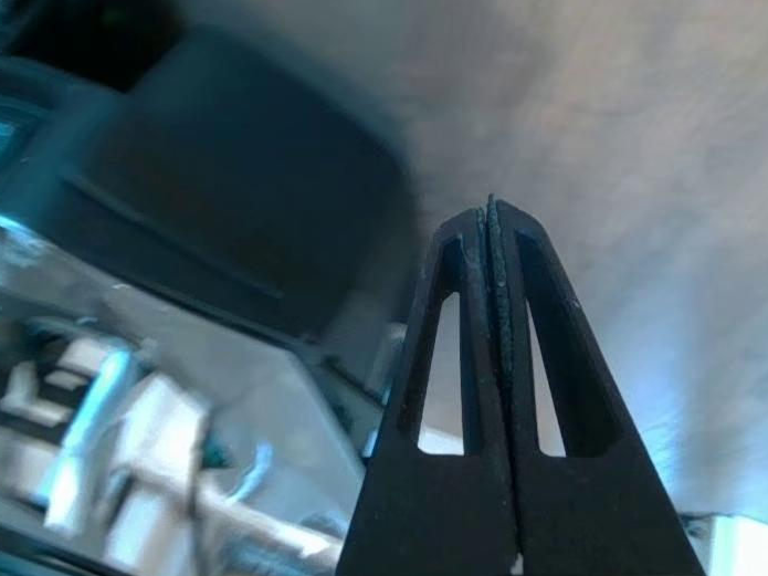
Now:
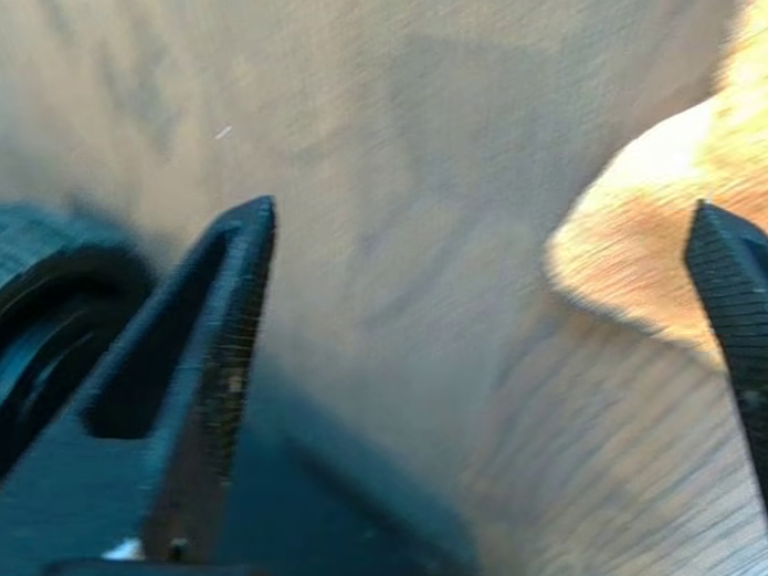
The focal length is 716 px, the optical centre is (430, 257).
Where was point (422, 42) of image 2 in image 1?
out of view
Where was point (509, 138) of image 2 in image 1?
out of view
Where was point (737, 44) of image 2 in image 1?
out of view
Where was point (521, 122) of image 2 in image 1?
out of view
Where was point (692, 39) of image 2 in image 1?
out of view
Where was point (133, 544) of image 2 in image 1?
on the gripper
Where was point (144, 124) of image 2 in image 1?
out of view
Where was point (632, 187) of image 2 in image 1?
out of view
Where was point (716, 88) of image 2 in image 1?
out of view
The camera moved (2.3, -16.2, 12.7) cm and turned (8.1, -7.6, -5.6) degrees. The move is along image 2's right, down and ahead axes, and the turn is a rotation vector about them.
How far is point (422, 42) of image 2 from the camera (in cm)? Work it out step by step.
In image 1: out of view, so can't triangulate
Estimated depth ≈ 20.2 cm
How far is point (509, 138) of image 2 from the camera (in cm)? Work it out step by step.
In image 1: out of view, so can't triangulate
Estimated depth ≈ 21.4 cm
